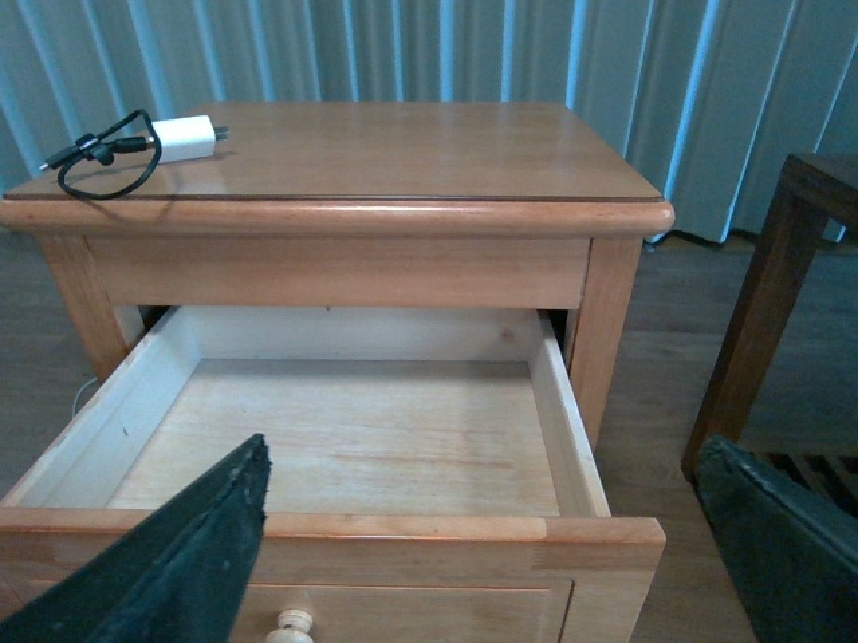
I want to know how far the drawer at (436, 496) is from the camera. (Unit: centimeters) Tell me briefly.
Roughly 39.9 centimeters.

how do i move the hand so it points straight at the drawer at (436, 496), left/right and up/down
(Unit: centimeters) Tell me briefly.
I'd say 0.4 centimeters left and 24.0 centimeters down.

